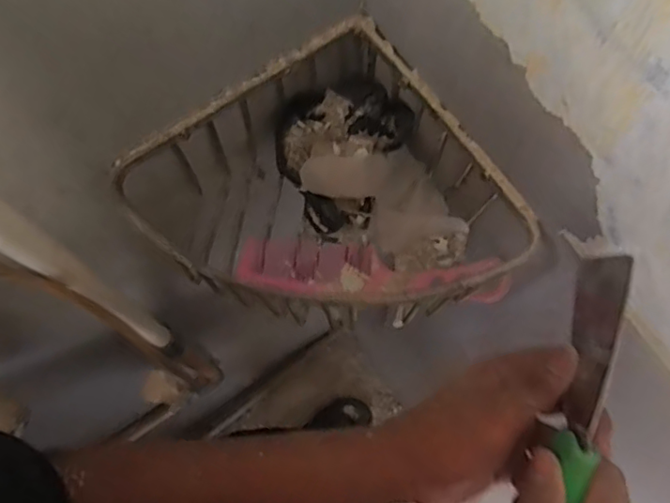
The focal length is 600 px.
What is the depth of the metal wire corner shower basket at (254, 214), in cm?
41.5
